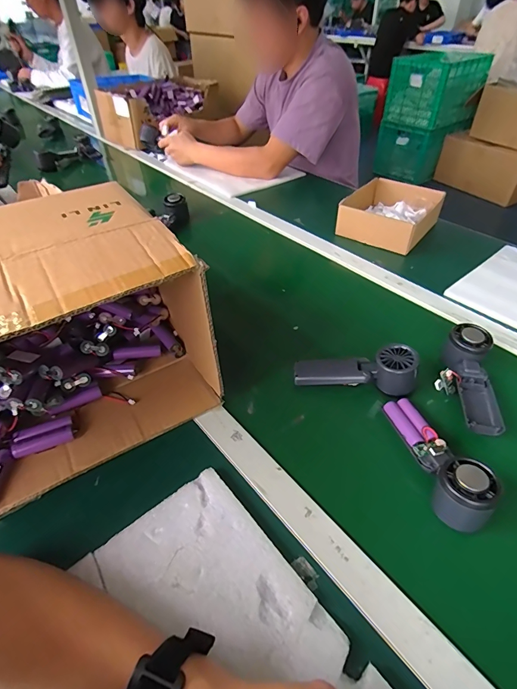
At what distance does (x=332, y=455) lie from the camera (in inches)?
23.21

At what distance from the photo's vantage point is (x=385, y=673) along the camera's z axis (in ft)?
1.01

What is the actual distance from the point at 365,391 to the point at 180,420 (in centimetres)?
27.1

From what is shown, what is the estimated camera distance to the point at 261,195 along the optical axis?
1030mm

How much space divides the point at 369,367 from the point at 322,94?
842 millimetres

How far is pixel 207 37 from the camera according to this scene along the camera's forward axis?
202.9 centimetres

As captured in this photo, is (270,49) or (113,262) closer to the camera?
(113,262)

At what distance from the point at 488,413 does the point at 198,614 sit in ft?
1.29

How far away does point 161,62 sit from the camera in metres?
1.73

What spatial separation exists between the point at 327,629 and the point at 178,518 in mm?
169

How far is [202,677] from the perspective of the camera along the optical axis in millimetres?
258

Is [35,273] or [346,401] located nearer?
[35,273]

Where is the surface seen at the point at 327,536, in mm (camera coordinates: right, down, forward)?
(70, 196, 380)

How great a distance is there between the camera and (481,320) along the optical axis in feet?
2.02

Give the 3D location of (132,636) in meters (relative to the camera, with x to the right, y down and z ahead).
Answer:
(-0.097, 0.225, 0.288)

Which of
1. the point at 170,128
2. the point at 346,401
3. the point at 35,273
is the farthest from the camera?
the point at 170,128

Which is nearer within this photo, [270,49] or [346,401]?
[346,401]

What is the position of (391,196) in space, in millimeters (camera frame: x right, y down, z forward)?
(328, -364, 910)

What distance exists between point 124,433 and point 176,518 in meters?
0.13

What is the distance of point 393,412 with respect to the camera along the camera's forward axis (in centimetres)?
47.1

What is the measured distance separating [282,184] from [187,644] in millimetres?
1085

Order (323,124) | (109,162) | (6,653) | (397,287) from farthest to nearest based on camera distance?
(109,162) > (323,124) > (397,287) > (6,653)

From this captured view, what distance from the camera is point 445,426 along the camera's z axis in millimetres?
506
